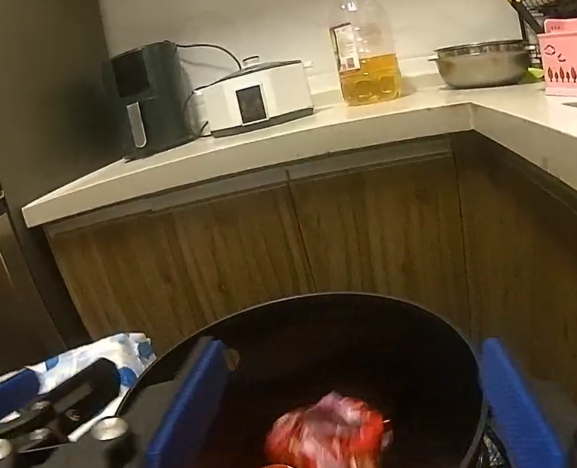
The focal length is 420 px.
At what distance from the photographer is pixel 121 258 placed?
2.862 feet

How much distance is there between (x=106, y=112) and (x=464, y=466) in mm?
1364

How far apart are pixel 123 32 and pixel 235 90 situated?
0.64 metres

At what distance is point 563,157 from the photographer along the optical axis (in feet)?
1.01

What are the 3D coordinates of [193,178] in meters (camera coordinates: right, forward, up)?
(-0.177, 0.763, 0.102)

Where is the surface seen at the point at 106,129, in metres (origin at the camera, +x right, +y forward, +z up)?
(-0.589, 1.229, 0.328)

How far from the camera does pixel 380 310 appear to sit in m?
0.30

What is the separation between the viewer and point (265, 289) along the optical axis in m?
0.84

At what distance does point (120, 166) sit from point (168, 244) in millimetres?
328

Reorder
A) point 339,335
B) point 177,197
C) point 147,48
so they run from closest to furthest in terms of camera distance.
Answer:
point 339,335 < point 177,197 < point 147,48

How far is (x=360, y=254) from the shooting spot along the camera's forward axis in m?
0.78

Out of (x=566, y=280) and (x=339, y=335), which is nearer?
(x=339, y=335)

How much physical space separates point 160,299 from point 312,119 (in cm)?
50.3

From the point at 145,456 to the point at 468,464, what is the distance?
135 millimetres

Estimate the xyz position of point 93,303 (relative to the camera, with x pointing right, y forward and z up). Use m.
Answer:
(-0.477, 0.938, -0.165)

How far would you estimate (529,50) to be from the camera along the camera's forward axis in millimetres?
863

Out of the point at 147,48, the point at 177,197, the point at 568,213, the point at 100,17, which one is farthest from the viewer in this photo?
the point at 100,17

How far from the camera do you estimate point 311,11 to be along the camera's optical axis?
1.13 m

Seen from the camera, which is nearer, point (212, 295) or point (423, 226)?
point (423, 226)

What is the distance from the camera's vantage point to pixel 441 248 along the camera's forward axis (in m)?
0.75

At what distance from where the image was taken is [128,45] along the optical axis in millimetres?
1242

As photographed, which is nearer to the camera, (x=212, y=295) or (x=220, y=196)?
(x=220, y=196)

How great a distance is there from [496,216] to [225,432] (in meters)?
0.57
